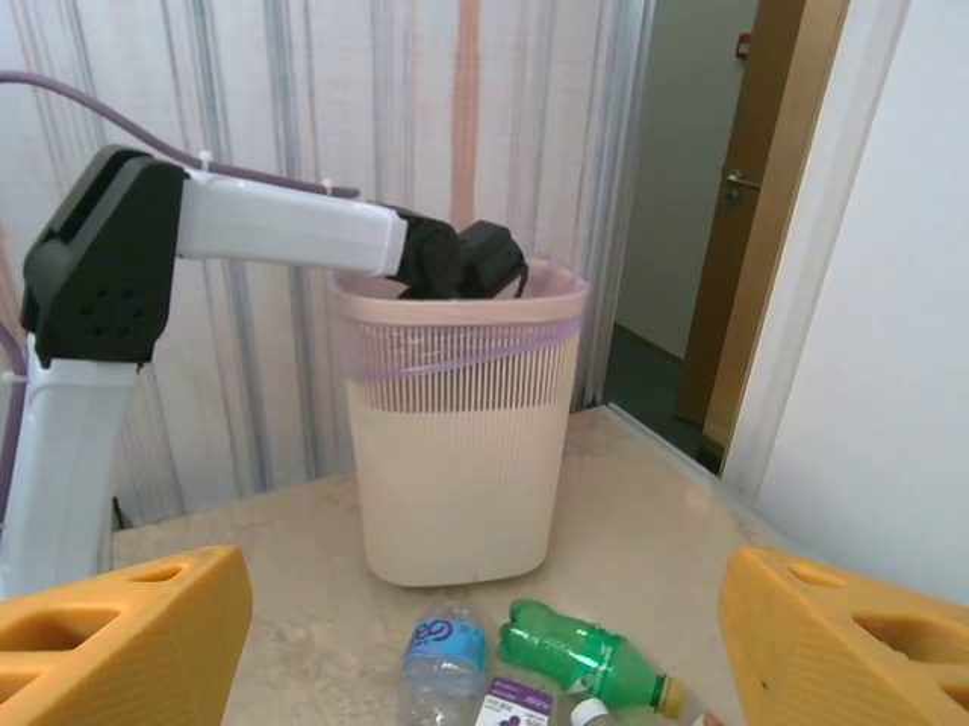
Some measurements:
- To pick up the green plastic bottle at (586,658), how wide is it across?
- Best guess: 5.6 cm.
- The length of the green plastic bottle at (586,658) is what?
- My estimate is 15.9 cm.
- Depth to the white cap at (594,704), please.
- Maybe 48.0 cm.
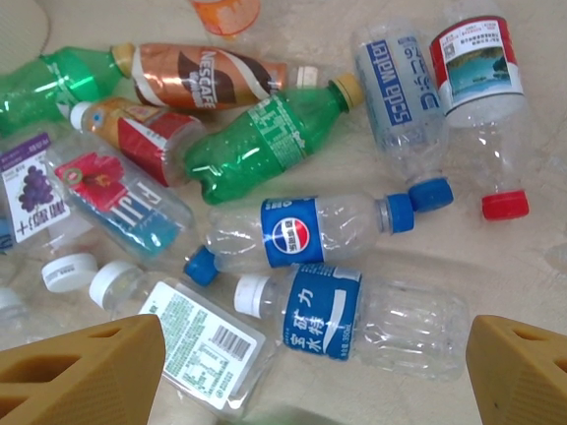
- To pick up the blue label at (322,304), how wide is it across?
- Best guess: 4.6 cm.
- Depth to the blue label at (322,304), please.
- Maybe 25.5 cm.
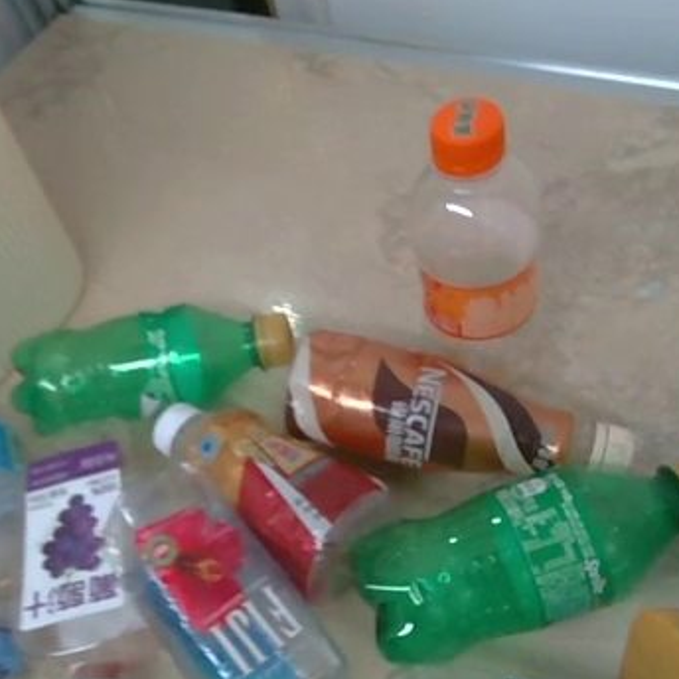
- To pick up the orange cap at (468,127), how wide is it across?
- Best guess: 3.0 cm.
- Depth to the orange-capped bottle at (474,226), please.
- Maybe 33.6 cm.
